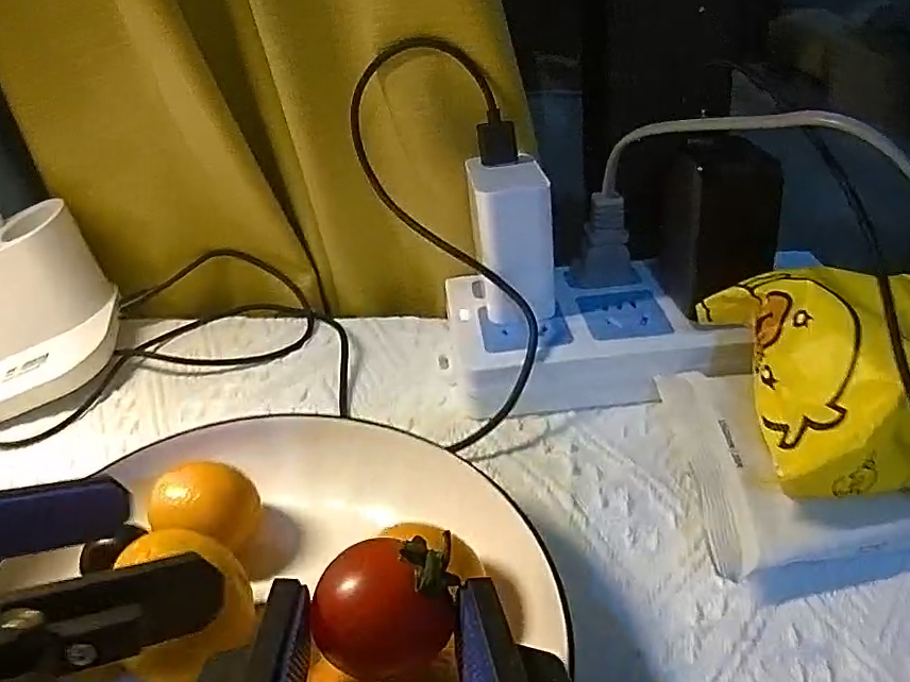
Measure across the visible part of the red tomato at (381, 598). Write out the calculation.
True span ≈ 2.6 cm
Endpoints: (369, 538), (396, 673)
Apparent span = √((396 − 369)² + (673 − 538)²) = 138 px
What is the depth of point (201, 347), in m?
0.323
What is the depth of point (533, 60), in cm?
26.9
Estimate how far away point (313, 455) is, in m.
0.218
